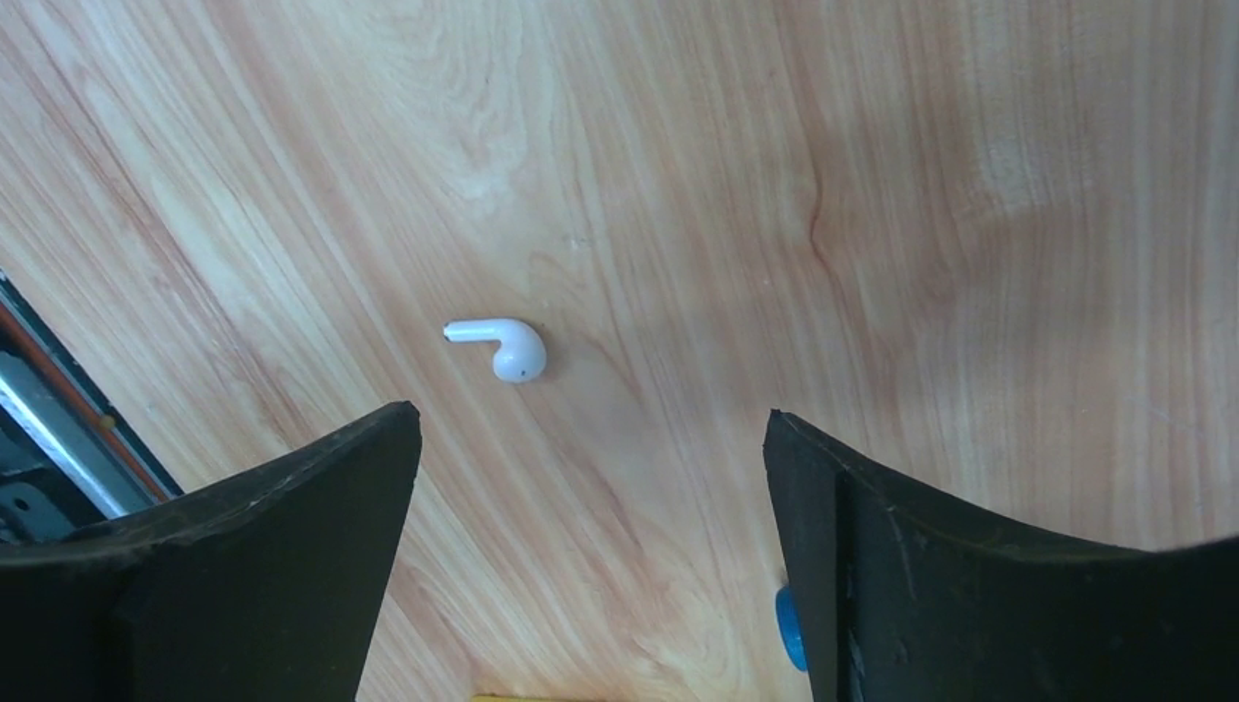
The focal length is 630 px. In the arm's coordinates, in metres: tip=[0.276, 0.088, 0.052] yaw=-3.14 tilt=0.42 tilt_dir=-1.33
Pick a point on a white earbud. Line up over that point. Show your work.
White earbud: pixel (522, 350)
Where the gripper would land: (608, 345)
Error right in the image ≈ -0.024 m
Error up in the image ≈ 0.001 m
Image right, in the arm's axes = (cos(yaw), sin(yaw)) = (cos(-3.14), sin(-3.14)) = (-1.000, -0.002)
Image up, in the arm's axes = (-sin(yaw), cos(yaw)) = (0.002, -1.000)
Move = error right · image right + error up · image up = -0.024 · (-1.000, -0.002) + 0.001 · (0.002, -1.000) = (0.024, -0.001) m
New position = tip + move = (0.276, 0.088) + (0.024, -0.001) = (0.300, 0.087) m
Length of the move = √(0.024² + (-0.001)²) = 0.024 m
Lined up before moving (within 0.02 m)? 0.024 ≥ 0.02, so no
